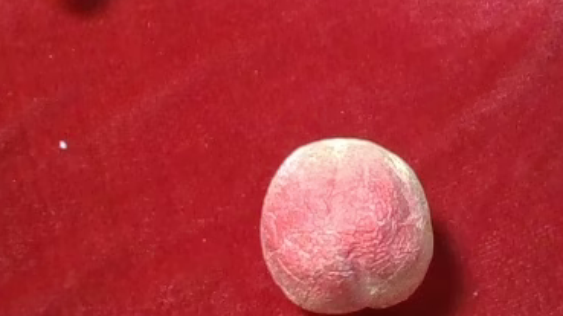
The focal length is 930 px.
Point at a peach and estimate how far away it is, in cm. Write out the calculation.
Position in the image: (347, 232)
Endpoints: (334, 139), (356, 310)
Apparent span = sqrt((356 - 334)^2 + (310 - 139)^2) = 172 px
Actual span: about 6.6 cm
Depth = focal length * actual span / apparent span = 930 * 6.6 / 172 = 35.7 cm
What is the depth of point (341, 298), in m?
0.351
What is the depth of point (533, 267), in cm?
39.5
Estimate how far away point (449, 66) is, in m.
0.454
